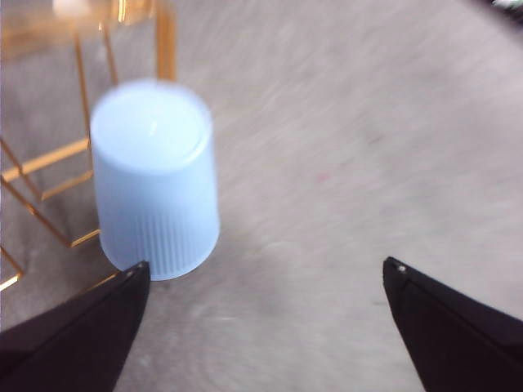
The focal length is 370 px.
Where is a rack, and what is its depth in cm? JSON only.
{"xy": [65, 153], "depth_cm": 33.4}
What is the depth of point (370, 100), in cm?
45.6
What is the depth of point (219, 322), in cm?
29.0
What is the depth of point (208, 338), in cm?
28.3
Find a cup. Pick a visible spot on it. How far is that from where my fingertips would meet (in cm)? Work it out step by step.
Where the fingertips would meet: at (267, 271), depth: about 13.3 cm
Cup: at (156, 175), depth: about 17.6 cm
Ahead = object depth - fingertip depth = 17.6 - 13.3 = 4.3 cm
Right of the fingertips: about -5.3 cm
Down from the fingertips: about -3.7 cm
Distance = sqrt(ahead^2 + right^2 + down^2) = sqrt(4.3^2 + (-5.3)^2 + (-3.7)^2) = 7.8 cm
